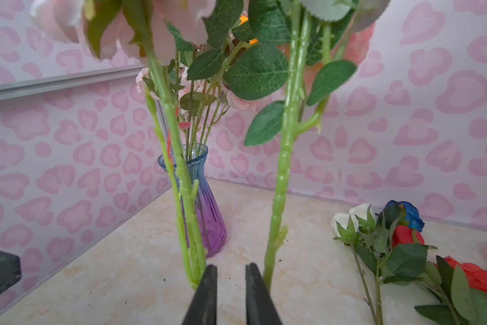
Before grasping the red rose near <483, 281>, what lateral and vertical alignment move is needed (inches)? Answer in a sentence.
Lining the jaws up with the red rose near <483, 281> requires a translation of 13.4 inches right and 7.1 inches down.
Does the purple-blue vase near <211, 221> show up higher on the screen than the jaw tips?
Yes.
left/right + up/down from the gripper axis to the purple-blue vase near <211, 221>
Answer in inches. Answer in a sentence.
The in-plane displacement from the gripper axis to the purple-blue vase near <211, 221> amounts to 1.4 inches left and 9.1 inches down.
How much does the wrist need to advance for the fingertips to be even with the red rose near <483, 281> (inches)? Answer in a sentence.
In the gripper's forward direction, the gap from the tips to the red rose near <483, 281> measures 4.6 inches.
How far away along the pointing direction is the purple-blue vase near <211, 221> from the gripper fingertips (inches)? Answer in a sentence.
Only counting the approach direction, the purple-blue vase near <211, 221> is forward of the fingertip plane by 11.0 inches.
